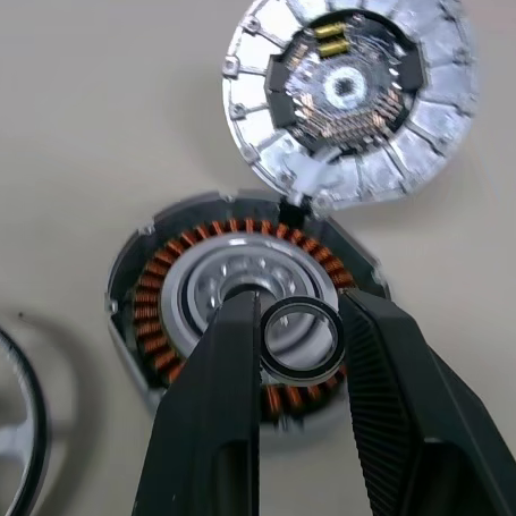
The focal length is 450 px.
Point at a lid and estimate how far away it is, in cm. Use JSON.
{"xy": [349, 85], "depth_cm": 16.6}
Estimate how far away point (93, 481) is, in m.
0.128
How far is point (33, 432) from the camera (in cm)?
11.5
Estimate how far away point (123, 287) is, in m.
0.148
